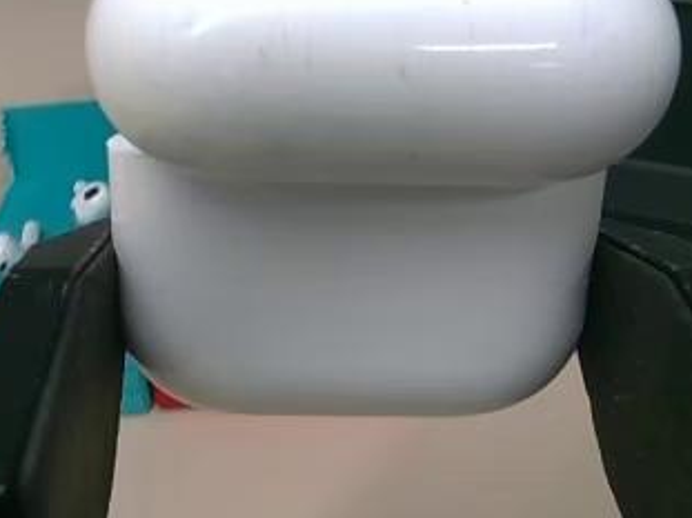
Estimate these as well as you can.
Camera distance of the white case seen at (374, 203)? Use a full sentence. In camera coordinates, the white case seen at (374, 203) has a depth of 82 millimeters.
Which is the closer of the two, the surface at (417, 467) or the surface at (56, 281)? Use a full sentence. In the comparison between the surface at (417, 467) and the surface at (56, 281), the closer to the camera is the surface at (56, 281).
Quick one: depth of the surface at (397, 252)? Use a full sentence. In camera coordinates, the surface at (397, 252) has a depth of 85 millimeters.
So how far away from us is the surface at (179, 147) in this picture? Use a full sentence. Relative to the camera, the surface at (179, 147) sits at a depth of 72 millimeters.
